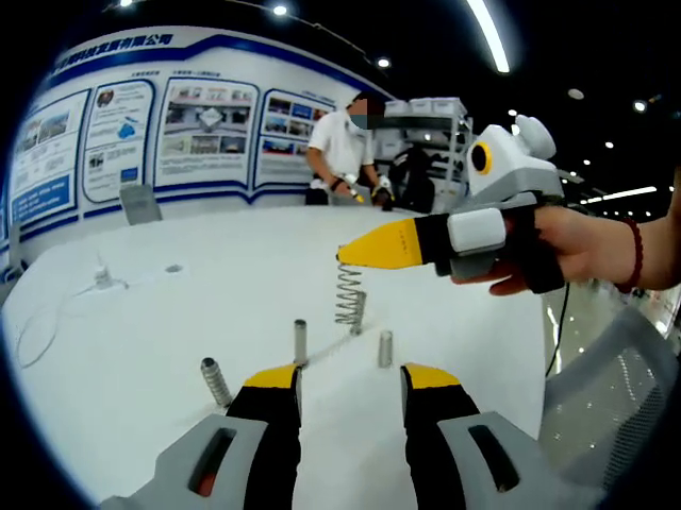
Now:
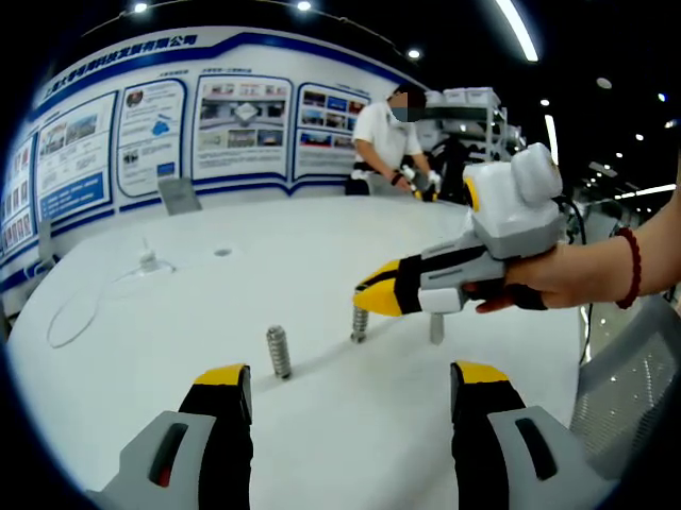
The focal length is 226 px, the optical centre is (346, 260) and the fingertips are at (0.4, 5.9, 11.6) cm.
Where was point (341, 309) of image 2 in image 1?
[283, 333]
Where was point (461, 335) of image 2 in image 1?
[413, 352]
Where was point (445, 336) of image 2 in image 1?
[394, 358]
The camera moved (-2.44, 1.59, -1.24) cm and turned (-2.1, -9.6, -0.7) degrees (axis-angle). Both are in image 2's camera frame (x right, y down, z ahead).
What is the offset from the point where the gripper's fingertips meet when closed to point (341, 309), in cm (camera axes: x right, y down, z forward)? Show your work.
Same point in image 1: (283, 333)
Lens distortion: too large to triangulate
Depth by eye ~ 29.0 cm
Right of the camera ~ -0.8 cm
Down from the camera ~ 6.4 cm
From the fingertips = (right, down, depth) - fingertips = (-0.8, 6.4, 29.0) - (0.4, 5.9, 11.6) = (-1.2, 0.5, 17.4) cm
Would the fingertips close on that exact spot? no
